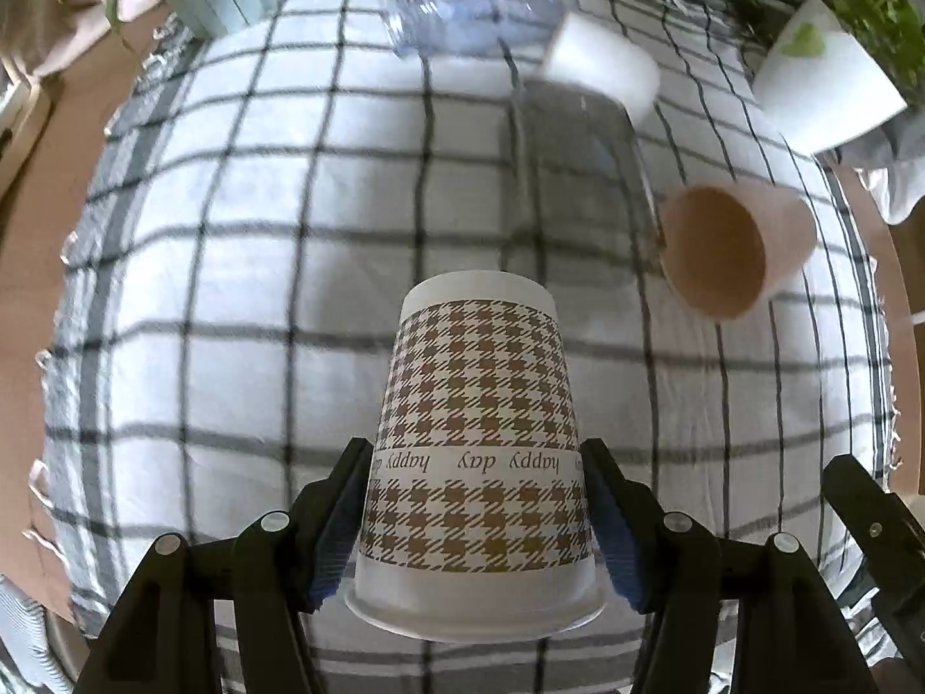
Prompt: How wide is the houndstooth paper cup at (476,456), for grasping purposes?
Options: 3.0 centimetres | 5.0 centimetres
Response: 5.0 centimetres

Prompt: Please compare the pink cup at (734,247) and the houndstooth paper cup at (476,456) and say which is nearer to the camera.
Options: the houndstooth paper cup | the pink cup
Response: the houndstooth paper cup

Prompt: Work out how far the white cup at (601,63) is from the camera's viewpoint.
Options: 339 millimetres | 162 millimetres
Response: 162 millimetres

